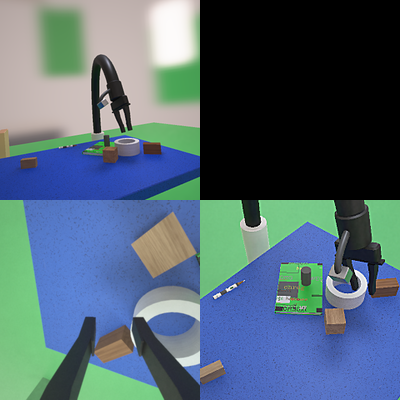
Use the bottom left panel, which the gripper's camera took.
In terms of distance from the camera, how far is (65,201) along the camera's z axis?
193 millimetres

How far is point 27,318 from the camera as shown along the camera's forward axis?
1687 millimetres

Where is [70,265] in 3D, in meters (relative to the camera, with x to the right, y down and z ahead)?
(-0.052, -0.060, 0.235)

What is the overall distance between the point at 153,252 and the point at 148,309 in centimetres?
6.9

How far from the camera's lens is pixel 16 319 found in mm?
1769

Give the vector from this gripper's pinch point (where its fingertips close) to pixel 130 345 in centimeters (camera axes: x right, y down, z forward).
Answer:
(3.9, 5.4, 10.1)

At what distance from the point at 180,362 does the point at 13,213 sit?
1.496 metres

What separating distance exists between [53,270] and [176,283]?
208mm

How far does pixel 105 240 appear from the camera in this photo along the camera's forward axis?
19.8 cm

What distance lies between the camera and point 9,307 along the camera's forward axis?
1699mm

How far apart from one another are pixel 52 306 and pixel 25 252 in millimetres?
1226

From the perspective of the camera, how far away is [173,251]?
0.137m

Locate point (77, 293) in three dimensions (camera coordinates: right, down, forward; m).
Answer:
(-0.042, -0.012, 0.256)

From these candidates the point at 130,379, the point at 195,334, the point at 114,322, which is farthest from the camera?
the point at 130,379

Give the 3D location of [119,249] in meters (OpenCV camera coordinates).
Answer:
(0.028, -0.074, 0.198)

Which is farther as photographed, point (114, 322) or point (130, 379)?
point (130, 379)

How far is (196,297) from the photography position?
17.0cm

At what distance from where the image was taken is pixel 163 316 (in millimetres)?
220

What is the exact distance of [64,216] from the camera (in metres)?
0.203

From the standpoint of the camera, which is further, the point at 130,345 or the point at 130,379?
the point at 130,379

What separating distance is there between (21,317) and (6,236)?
0.947 m

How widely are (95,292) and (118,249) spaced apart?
84 mm

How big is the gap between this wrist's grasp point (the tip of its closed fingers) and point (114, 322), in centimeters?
13.2

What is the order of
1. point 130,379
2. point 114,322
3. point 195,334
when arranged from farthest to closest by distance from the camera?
point 130,379
point 114,322
point 195,334
